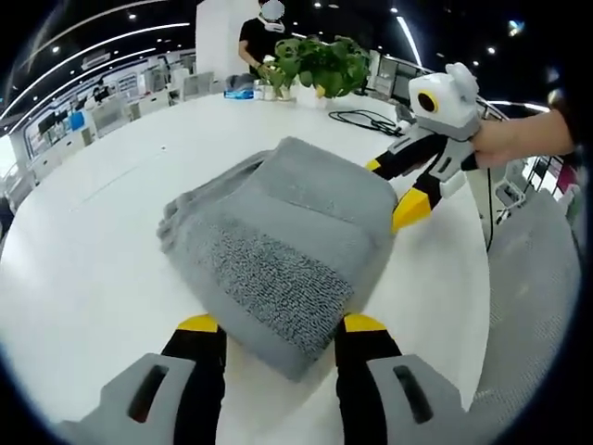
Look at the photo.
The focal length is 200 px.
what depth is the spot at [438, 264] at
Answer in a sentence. Seen from the camera, the spot at [438, 264] lies at a depth of 16.6 cm.
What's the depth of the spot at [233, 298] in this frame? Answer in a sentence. The distance from the camera to the spot at [233, 298] comes out to 9.7 cm.
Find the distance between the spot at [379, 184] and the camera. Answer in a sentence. The estimated depth of the spot at [379, 184] from the camera is 17.8 cm.
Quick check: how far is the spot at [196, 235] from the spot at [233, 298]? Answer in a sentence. The spot at [196, 235] and the spot at [233, 298] are 5.9 cm apart.
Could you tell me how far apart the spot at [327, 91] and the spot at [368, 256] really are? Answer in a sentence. The vector from the spot at [327, 91] to the spot at [368, 256] has a length of 59.2 cm.
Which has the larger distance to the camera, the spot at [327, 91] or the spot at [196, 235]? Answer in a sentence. Between the spot at [327, 91] and the spot at [196, 235], the object deeper in the scene is the spot at [327, 91].
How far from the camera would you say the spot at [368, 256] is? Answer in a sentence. In camera coordinates, the spot at [368, 256] has a depth of 13.1 cm.
